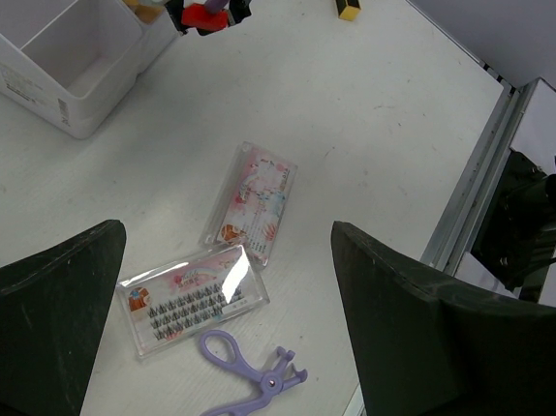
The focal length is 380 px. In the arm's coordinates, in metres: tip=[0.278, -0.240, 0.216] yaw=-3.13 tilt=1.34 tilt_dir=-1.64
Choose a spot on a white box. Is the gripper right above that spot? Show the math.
White box: at (32, 21)
Going straight down, the gripper lands at: (161, 302)
Offset right in the picture ≈ -0.144 m
Offset up in the picture ≈ 0.232 m
Picture right, in the arm's axes = (cos(yaw), sin(yaw)) = (cos(-3.13), sin(-3.13)) = (-1.000, -0.012)
Picture up, in the arm's axes = (-sin(yaw), cos(yaw)) = (0.012, -1.000)
Move = offset right × picture right + offset up × picture up = -0.144 × (-1.000, -0.012) + 0.232 × (0.012, -1.000) = (0.147, -0.230) m
New position = tip + move = (0.278, -0.240) + (0.147, -0.230) = (0.425, -0.470) m
Length of the move = √(0.147² + (-0.230)²) = 0.273 m
Lined up (within 0.02 m)? 0.273 ≥ 0.02, so no
